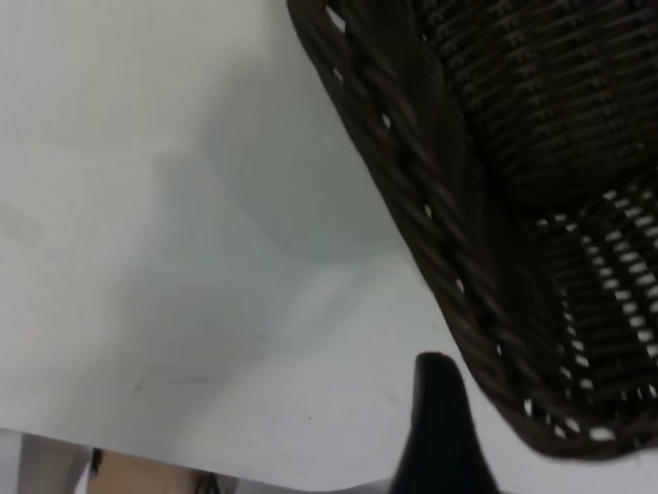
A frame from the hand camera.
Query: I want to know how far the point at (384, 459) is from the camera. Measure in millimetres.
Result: 300 millimetres from the camera.
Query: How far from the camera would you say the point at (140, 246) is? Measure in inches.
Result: 10.0 inches.
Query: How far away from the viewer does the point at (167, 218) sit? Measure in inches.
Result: It's roughly 9.9 inches from the lens.
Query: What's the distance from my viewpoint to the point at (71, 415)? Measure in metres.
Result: 0.281 metres or so.
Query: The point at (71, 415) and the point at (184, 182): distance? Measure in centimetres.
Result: I'd say 12.0 centimetres.
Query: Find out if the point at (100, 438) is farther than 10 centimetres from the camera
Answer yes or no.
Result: yes
